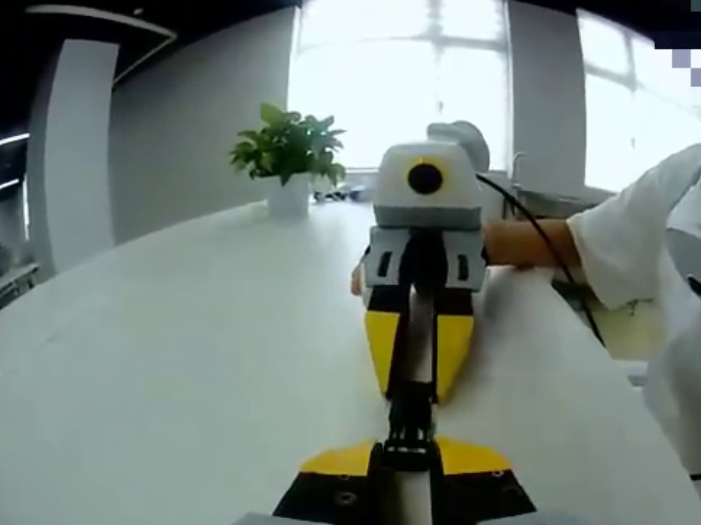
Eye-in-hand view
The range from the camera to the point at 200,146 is 256.2 centimetres.
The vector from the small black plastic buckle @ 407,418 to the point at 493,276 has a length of 26.0 centimetres.
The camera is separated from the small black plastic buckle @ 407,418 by 13.6 centimetres.
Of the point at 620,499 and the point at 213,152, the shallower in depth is the point at 620,499.
